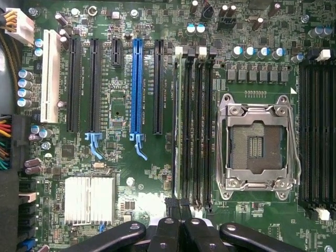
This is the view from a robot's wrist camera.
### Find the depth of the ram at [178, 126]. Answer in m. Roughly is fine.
roughly 0.20 m

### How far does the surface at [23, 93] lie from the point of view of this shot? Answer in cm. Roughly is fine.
roughly 19 cm

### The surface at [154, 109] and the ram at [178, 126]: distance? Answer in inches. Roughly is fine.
roughly 1 in

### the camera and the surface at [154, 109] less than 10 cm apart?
no

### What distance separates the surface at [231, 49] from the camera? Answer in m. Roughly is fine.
roughly 0.21 m

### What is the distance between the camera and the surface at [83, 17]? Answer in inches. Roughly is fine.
roughly 8 in

